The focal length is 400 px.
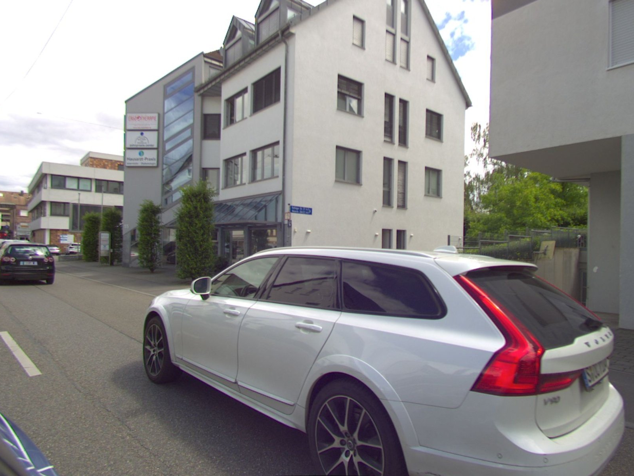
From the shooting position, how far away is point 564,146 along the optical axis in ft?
28.3

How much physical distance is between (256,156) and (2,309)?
41.2 ft

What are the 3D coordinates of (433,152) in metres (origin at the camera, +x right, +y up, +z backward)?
(6.71, 4.79, -22.54)

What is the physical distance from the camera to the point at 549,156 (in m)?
9.48

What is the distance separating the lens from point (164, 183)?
24.2 m

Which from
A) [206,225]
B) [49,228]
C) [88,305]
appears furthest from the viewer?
[49,228]

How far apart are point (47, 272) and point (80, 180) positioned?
162 feet

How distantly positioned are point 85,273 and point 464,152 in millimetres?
23082

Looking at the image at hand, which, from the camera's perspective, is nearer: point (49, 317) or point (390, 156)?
point (49, 317)

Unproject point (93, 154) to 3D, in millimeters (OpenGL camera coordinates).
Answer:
(-33348, 12107, -60021)

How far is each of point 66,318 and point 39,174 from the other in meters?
61.5

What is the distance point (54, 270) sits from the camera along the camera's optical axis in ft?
48.5

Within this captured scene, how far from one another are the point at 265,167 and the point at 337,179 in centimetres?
346

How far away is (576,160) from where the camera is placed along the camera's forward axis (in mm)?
9805

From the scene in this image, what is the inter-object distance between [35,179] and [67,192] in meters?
14.2

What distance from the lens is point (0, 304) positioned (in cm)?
982

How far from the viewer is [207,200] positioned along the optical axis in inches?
641

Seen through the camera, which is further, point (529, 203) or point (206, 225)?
point (529, 203)

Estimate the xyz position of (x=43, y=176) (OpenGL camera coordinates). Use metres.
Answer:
(-40.26, 8.88, -59.43)

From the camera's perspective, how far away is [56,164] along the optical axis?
54.8m

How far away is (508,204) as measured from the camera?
97.3 ft

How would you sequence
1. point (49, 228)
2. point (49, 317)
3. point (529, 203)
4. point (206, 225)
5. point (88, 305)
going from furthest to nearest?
point (49, 228)
point (529, 203)
point (206, 225)
point (88, 305)
point (49, 317)

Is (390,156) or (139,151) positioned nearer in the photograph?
(390,156)
